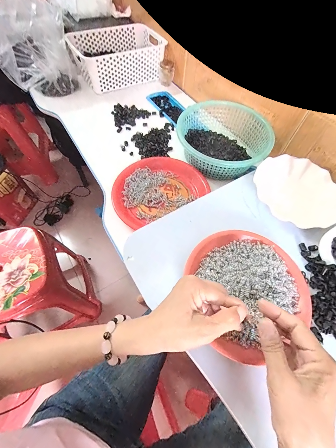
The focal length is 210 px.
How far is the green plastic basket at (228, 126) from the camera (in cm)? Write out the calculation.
Edge pixels: (178, 137), (275, 137)
Actual size: about 26.2 cm
Apparent size = 275 - 178 = 97 px
Distance from the camera = focal length * actual size / apparent size = 210 * 26.2 / 97 = 56.7 cm
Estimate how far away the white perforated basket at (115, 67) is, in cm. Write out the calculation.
Edge pixels: (72, 57), (167, 43)
Actual size: about 33.9 cm
Apparent size = sqrt((167 - 72)^2 + (57 - 43)^2) = 96 px
Distance from the camera = focal length * actual size / apparent size = 210 * 33.9 / 96 = 74.2 cm
